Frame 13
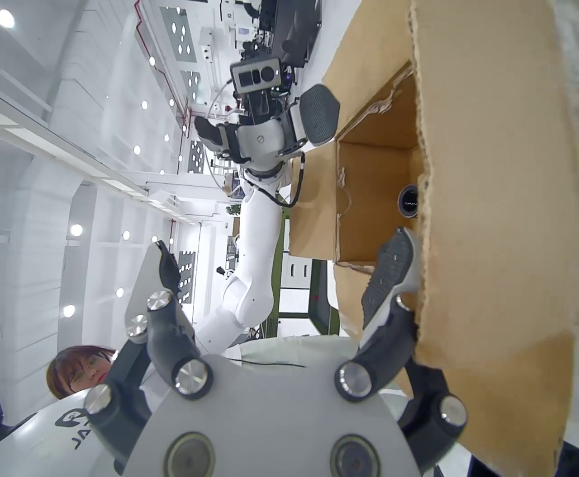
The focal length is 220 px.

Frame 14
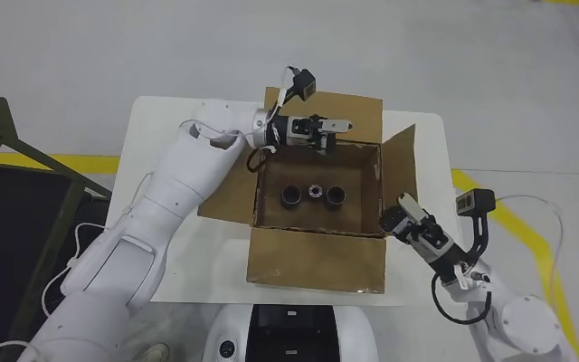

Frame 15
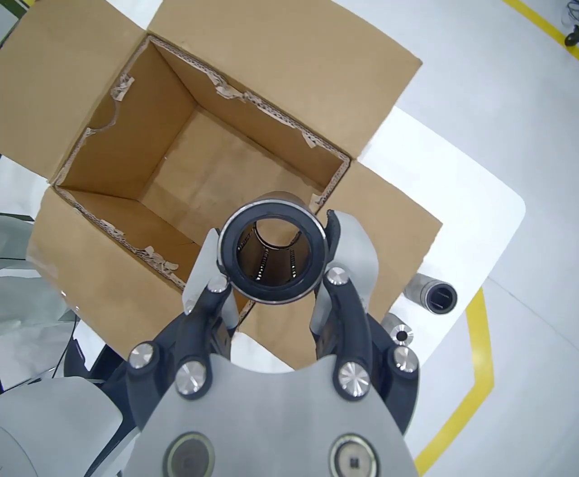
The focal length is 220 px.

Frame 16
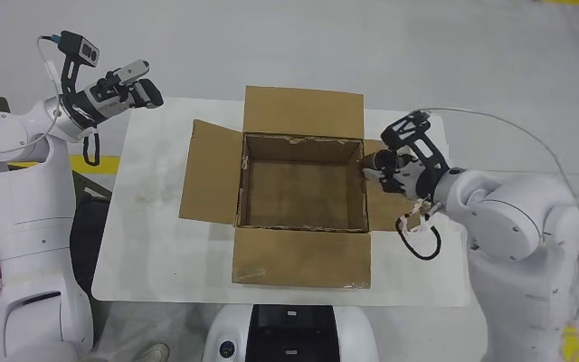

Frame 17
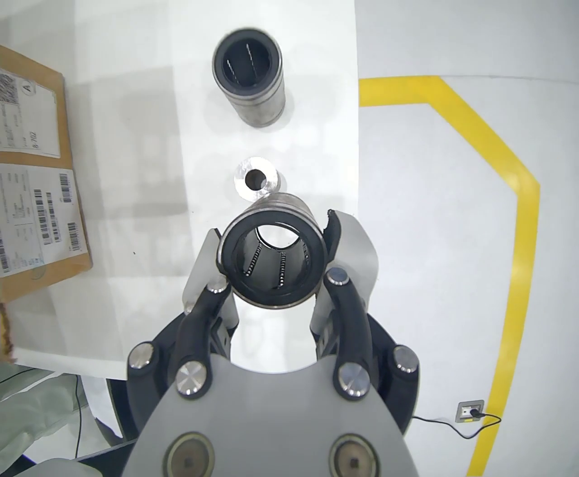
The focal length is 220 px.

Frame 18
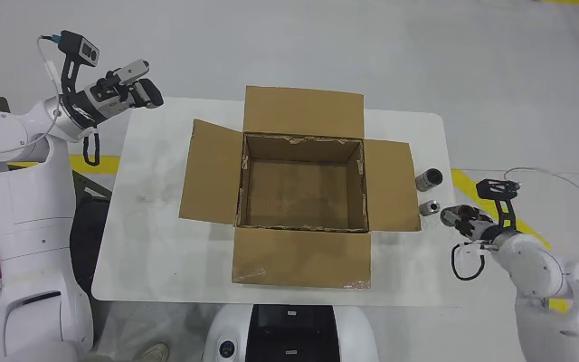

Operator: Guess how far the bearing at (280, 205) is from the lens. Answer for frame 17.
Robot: I'd estimate 9.4cm.
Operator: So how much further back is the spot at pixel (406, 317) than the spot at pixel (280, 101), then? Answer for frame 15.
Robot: Approximately 14.8cm.
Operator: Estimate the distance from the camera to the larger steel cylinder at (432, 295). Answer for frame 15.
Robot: Approximately 31.3cm.
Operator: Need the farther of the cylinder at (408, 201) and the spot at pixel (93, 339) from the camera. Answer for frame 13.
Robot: Looks like the spot at pixel (93, 339).
